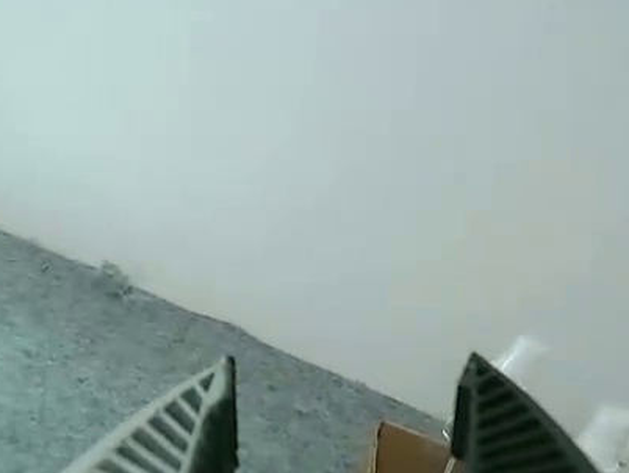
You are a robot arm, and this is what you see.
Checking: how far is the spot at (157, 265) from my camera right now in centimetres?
I'd say 61.3 cm.
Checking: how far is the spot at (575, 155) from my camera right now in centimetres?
Its depth is about 49.7 cm.
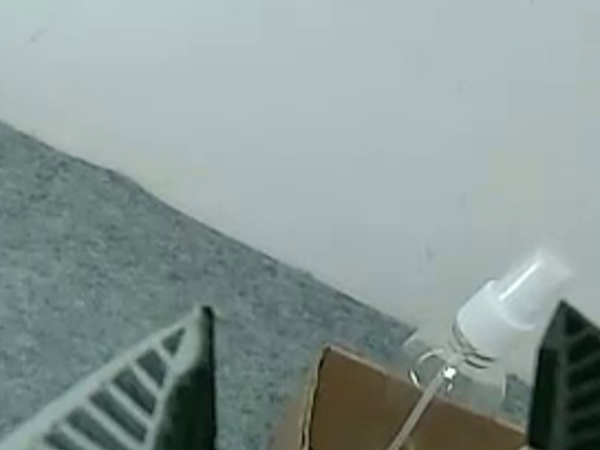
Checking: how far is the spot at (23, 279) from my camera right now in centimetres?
I'd say 38.5 cm.
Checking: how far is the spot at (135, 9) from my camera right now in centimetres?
Its depth is about 49.7 cm.
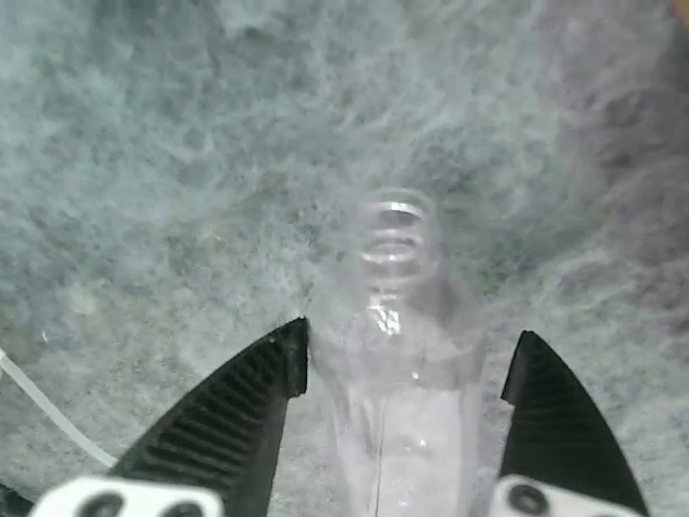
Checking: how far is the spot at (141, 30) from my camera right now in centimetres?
I'd say 10.0 cm.
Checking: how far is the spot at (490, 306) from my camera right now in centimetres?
Its depth is about 13.2 cm.
